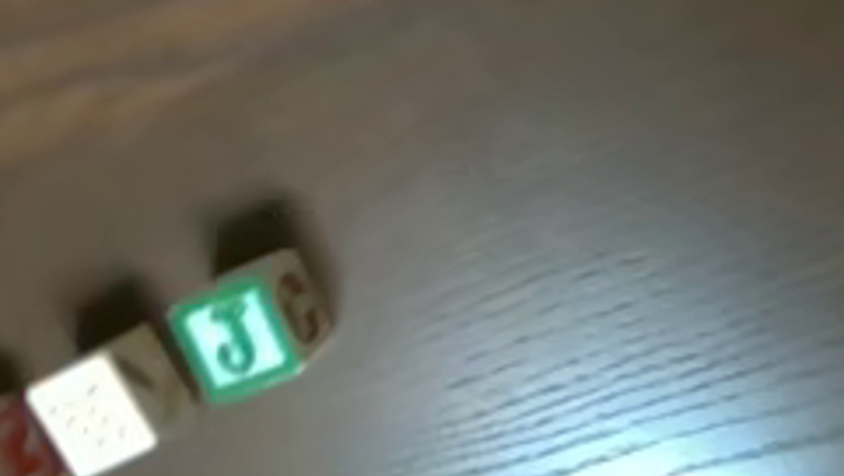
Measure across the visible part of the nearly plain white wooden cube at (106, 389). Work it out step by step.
Physical size ≈ 3.2 cm
Edge pixels: (87, 354), (140, 453)
Size in the image = √((140 − 87)² + (453 − 354)²) = 112 px
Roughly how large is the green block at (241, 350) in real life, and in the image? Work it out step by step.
Physical size ≈ 3.0 cm
Edge pixels: (214, 291), (259, 389)
Size in the image = √((259 − 214)² + (389 − 291)²) = 108 px
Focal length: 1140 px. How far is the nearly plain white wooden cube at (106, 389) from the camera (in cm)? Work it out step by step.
Distance from the camera = focal length × physical size / size in the image = 1140 × 3.2 / 112 = 32.6 cm
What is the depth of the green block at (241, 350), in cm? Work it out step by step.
Distance from the camera = focal length × physical size / size in the image = 1140 × 3.0 / 108 = 31.7 cm
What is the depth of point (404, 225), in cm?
32.6
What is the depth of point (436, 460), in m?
0.346
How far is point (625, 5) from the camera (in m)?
0.299
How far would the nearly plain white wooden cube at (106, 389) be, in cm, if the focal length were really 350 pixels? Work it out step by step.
Distance from the camera = focal length × physical size / size in the image = 350 × 3.2 / 112 = 10.0 cm
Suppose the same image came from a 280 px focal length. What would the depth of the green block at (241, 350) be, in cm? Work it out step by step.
Distance from the camera = focal length × physical size / size in the image = 280 × 3.0 / 108 = 7.8 cm
